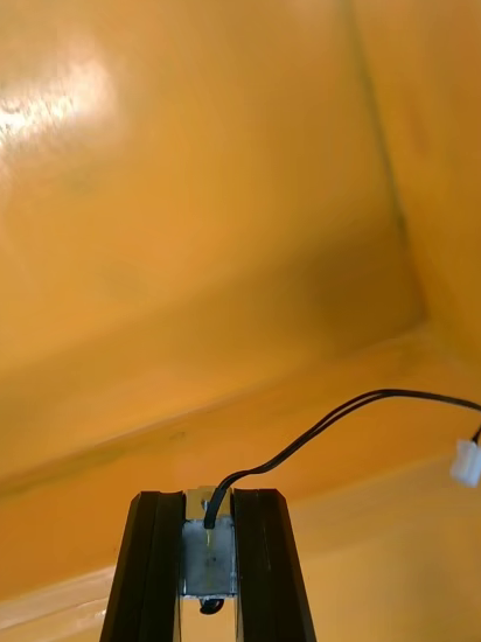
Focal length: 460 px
The white plug at (472,462) appears at a camera distance of 164 mm.
The distance from the camera to the spot at pixel (332,16) is 153 mm.
Seen from the camera, the spot at pixel (433,165) lies at a depth of 151 mm.
The camera is separated from the spot at pixel (252,391) by 220 mm.
The spot at pixel (318,444) has a depth from the camera of 185 mm.
From the lens, the spot at pixel (0,146) is about 159 mm away.
In this image, the depth of the spot at pixel (478,500) is roughly 174 mm.
Along the camera's viewing axis, the spot at pixel (286,440) is 192 mm out.
